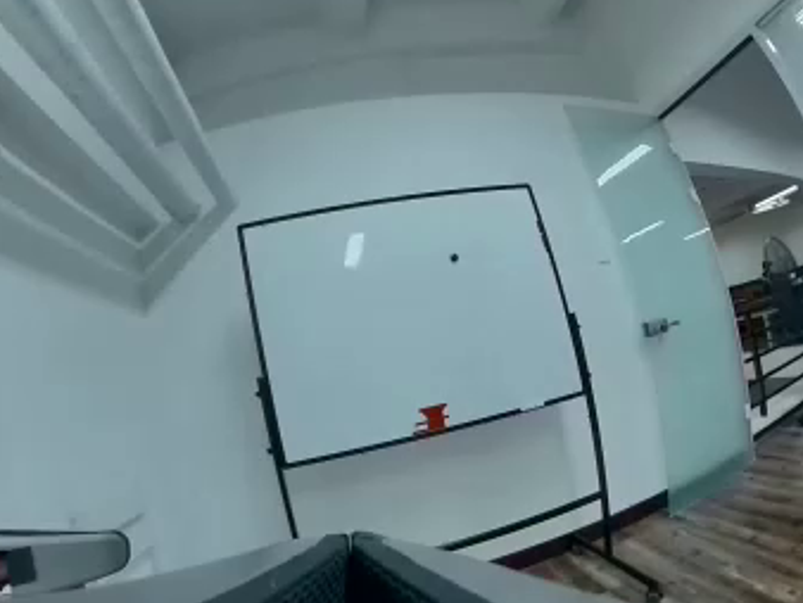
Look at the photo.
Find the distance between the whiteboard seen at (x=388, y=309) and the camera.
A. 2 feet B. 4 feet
B
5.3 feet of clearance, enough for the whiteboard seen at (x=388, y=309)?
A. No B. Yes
B
